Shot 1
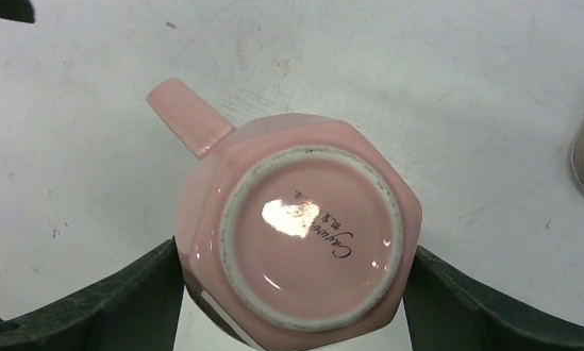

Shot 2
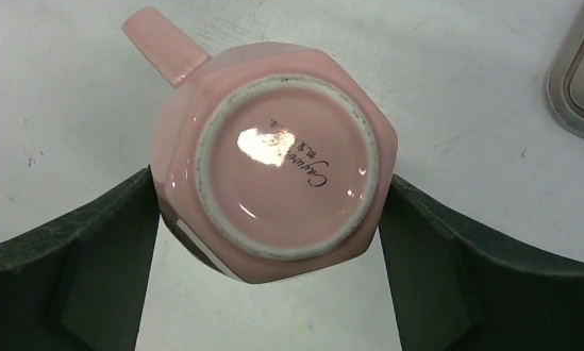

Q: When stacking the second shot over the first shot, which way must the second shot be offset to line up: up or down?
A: down
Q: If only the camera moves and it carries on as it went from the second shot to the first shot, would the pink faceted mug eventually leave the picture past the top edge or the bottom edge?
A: the bottom edge
